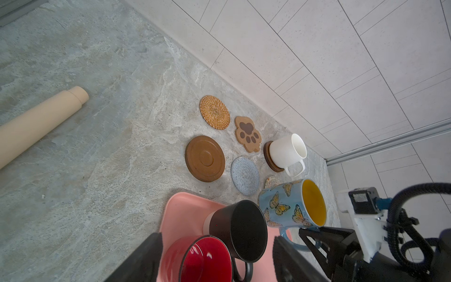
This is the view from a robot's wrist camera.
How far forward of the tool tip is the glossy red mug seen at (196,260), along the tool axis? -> 11.4 cm in the pointing direction.
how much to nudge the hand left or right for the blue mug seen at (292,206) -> Probably 14.5 cm to the right.
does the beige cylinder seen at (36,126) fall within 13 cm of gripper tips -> No
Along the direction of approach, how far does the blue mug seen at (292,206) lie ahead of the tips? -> 16.3 cm.
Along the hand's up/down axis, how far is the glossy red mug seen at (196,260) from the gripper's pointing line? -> 21.2 cm down in the tool frame.
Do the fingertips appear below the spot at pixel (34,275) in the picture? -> No.
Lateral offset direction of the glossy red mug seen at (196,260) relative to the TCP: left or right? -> Left.
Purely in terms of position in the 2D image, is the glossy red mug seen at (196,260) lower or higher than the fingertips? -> In the 2D image, the glossy red mug seen at (196,260) appears lower than the fingertips.
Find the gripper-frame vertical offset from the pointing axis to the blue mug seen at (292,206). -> Shift 13.9 cm down.
